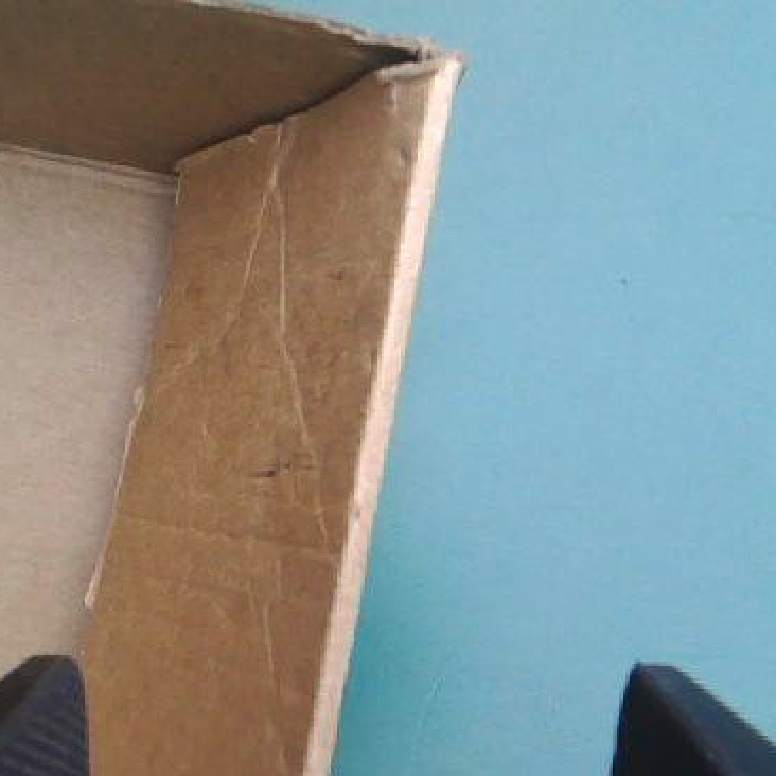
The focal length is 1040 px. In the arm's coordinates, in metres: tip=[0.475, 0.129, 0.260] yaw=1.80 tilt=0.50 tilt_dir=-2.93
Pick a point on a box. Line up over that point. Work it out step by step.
Box: pixel (15, 263)
Spot straight below the gripper: (335, 658)
Gap right in the picture ≈ -0.088 m
Gap up in the picture ≈ 0.105 m
Picture right, in the arm's axes = (cos(yaw), sin(yaw)) = (cos(1.80), sin(1.80)) = (-0.227, 0.974)
Picture up, in the arm's axes = (-sin(yaw), cos(yaw)) = (-0.974, -0.227)
Move = gap right × picture right + gap up × picture up = -0.088 × (-0.227, 0.974) + 0.105 × (-0.974, -0.227) = (-0.082, -0.110) m
New position = tip + move = (0.475, 0.129) + (-0.082, -0.110) = (0.393, 0.019) m
Distance to move = √((-0.082)² + (-0.110)²) = 0.137 m
Lined up to begin with (within 0.02 m)? 0.137 ≥ 0.02, so no
